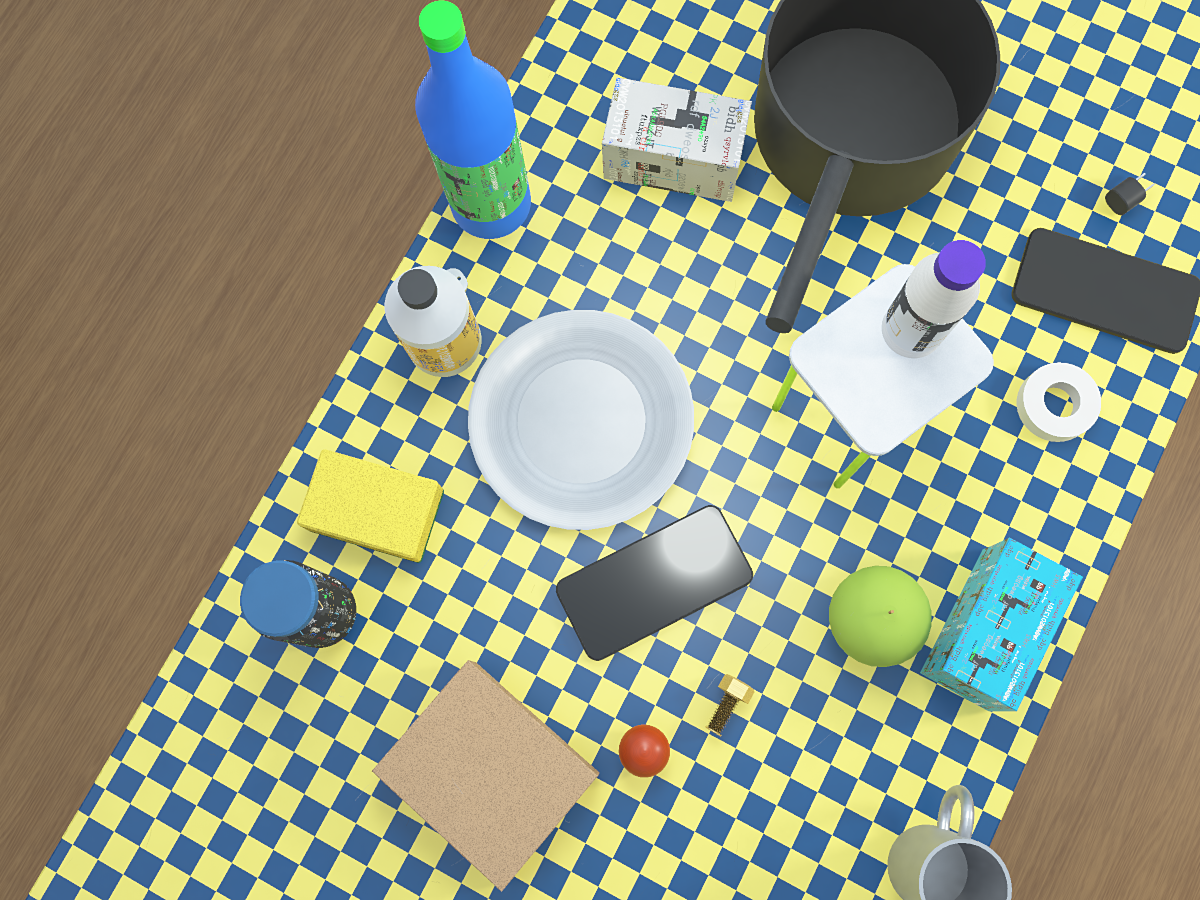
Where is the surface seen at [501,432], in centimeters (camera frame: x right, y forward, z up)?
(-8.8, 106.0, 1.6)

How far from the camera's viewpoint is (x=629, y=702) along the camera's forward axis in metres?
1.017

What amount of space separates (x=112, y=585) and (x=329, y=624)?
89.3 cm

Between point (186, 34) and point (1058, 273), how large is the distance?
4.710 ft

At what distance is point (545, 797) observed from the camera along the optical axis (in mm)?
952

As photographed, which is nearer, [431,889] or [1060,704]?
[431,889]

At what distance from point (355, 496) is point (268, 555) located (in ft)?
0.338

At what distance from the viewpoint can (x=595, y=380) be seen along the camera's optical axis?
1.074 m

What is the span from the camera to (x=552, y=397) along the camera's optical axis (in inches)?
42.18

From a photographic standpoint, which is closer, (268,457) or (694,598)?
(694,598)

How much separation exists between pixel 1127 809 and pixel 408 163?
4.552 feet

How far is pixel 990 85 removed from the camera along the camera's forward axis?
3.341ft

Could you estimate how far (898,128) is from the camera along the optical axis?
1118 mm

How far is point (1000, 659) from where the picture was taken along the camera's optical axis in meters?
0.941

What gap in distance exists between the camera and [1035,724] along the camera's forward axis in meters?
1.004

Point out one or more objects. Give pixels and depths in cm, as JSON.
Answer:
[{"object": "ball", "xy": [644, 751], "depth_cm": 96.6}, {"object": "bottle", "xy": [934, 299], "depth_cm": 79.1}]

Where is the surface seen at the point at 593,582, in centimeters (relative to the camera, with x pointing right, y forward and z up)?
(-0.6, 103.1, -11.5)
